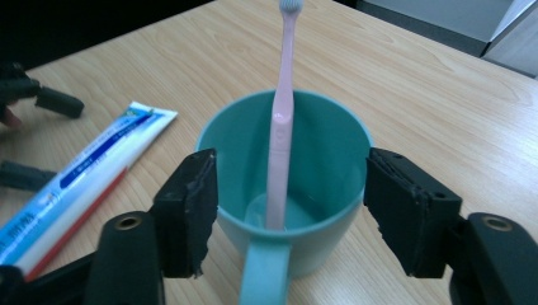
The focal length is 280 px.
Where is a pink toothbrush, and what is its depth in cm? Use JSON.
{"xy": [283, 120], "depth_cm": 15.5}
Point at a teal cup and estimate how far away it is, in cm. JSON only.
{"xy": [330, 153], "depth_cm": 17.5}
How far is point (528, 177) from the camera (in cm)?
22.7
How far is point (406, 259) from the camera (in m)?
0.075
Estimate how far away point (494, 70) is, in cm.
31.6
